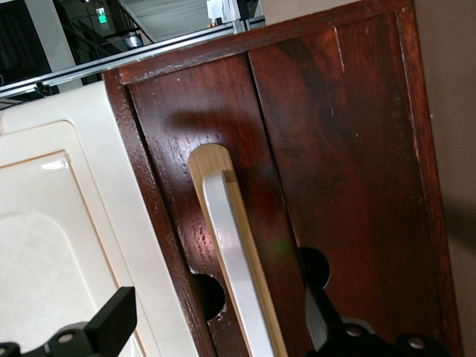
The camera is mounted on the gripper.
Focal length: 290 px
Need depth of the white handle at column 234, row 268 from the camera. (Unit: metres) A rough figure will do. Leave out the unit.
Answer:
0.18
